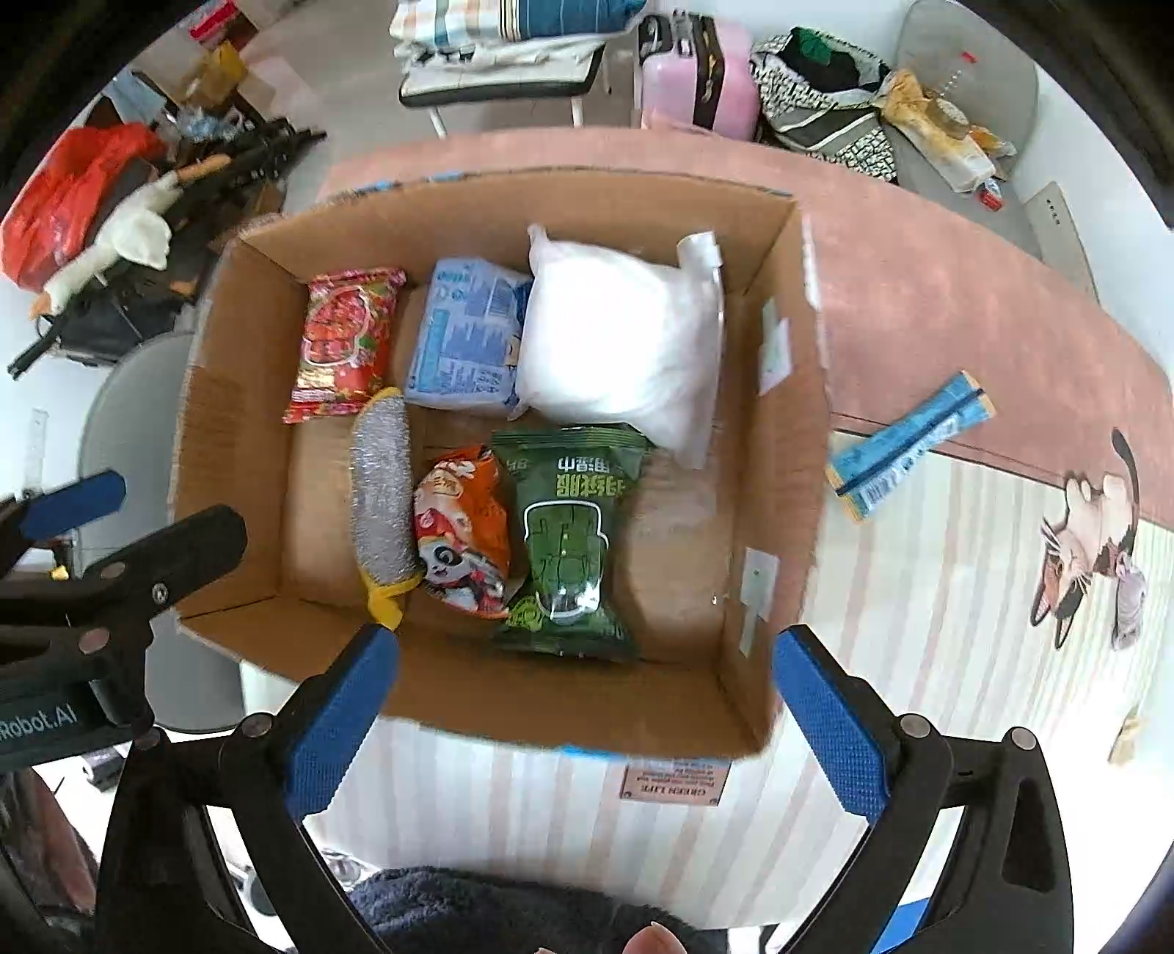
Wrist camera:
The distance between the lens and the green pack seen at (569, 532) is 22.4 centimeters.
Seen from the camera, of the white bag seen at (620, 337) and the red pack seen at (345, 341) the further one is the red pack.
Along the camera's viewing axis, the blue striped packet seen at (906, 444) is 23.4 centimeters out.
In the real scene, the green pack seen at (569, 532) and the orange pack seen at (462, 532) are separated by 5.5 centimeters, point to point.
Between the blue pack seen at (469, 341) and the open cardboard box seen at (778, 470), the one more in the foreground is the open cardboard box.
